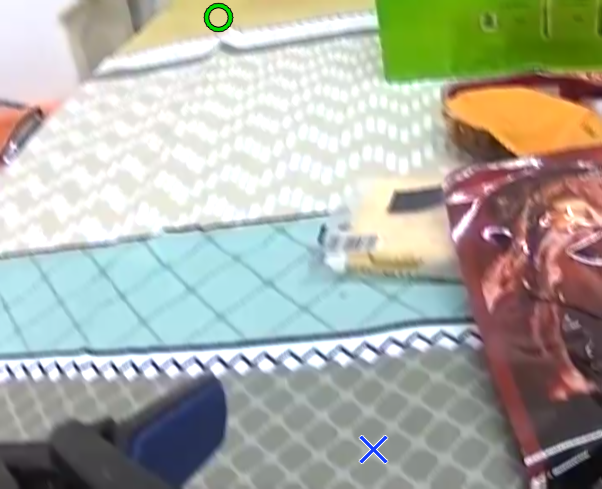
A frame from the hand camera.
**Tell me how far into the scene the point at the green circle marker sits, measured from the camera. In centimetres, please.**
66.9 cm.

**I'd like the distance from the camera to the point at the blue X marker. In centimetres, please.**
19.3 cm.

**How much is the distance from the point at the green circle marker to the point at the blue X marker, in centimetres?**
58.4 cm.

